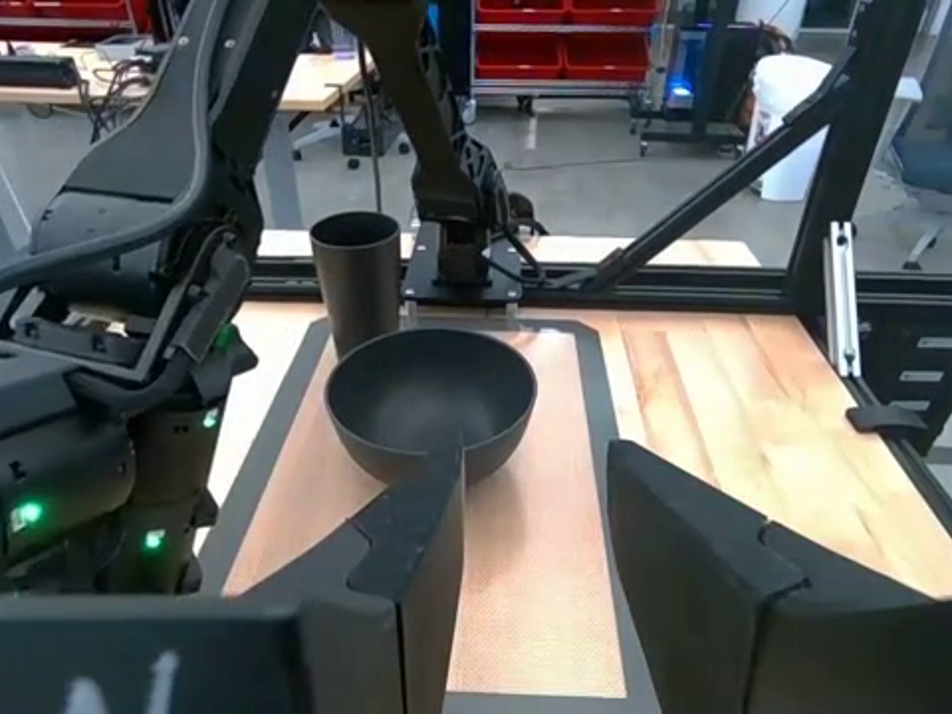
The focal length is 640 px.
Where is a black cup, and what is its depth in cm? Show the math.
Location: (354, 237)
Endpoints: (323, 289), (400, 270)
Size in the image = √((400 - 323)² + (289 - 270)²) = 79 px
Real size ≈ 6.6 cm
Depth = focal length × real size / size in the image = 640 × 6.6 / 79 = 53.5 cm
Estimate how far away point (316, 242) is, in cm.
51.9
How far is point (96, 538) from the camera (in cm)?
23.1
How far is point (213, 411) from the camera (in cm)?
27.7
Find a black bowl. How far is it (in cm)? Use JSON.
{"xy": [429, 385], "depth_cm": 52.3}
